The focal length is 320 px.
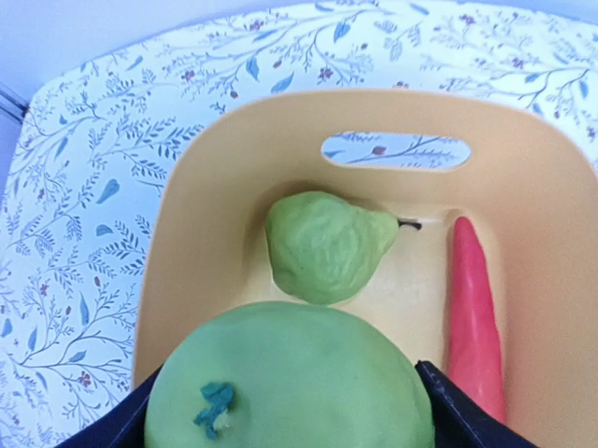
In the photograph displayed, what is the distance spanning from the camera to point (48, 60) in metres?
0.314

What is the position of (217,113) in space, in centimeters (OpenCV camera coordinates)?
(-7.3, -9.8, 27.7)

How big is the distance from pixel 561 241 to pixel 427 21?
0.268 m

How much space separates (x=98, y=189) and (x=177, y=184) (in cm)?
20.8

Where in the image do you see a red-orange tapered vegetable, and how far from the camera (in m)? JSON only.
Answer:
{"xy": [472, 309], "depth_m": 0.172}

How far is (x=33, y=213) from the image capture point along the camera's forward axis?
288 millimetres

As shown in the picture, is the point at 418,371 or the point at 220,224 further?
the point at 220,224

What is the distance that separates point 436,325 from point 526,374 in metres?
0.074

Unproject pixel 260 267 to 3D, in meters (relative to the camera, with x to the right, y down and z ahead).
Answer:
(-0.025, 0.033, 0.223)

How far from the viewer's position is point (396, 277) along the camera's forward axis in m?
0.214

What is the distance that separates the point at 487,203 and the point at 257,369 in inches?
7.42

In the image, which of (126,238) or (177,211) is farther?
(126,238)

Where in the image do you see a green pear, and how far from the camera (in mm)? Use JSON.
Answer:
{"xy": [327, 245], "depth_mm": 165}

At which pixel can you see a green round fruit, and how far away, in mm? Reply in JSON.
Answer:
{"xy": [291, 374], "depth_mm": 63}

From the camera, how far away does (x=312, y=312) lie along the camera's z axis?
78mm

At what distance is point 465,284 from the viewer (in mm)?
179

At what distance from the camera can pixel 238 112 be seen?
133 millimetres

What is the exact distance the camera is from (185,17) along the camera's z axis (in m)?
0.313

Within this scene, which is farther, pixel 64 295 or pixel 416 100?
pixel 64 295

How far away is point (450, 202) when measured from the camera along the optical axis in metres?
0.204
